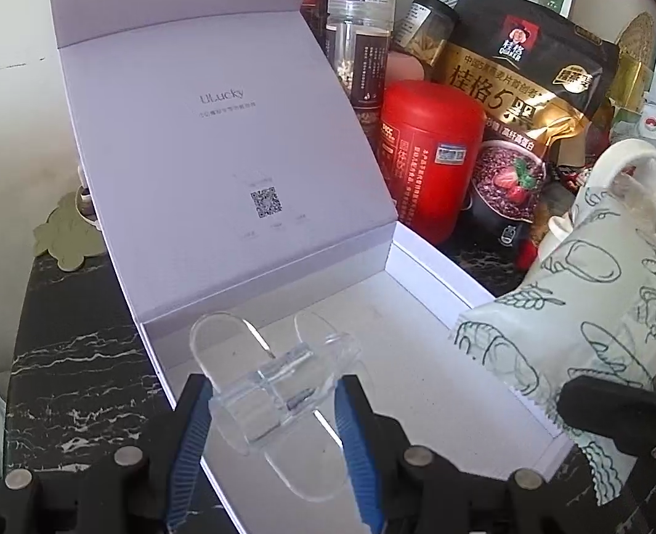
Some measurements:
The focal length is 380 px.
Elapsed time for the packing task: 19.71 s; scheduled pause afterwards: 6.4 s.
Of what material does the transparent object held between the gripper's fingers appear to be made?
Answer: It appears to be made of clear plastic.
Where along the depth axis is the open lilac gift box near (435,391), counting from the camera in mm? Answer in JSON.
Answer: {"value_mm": 263}
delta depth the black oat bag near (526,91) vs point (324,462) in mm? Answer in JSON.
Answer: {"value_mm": 101}
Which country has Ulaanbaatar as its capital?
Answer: Mongolia
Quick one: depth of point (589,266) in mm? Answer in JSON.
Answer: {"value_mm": 98}
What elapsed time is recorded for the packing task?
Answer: 19.71 s
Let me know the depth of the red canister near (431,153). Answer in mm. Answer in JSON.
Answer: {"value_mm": 316}
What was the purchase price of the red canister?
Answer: The purchase price of the red canister cannot be determined from the photo.
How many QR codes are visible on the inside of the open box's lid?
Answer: There is one QR code on the inside of the lid.
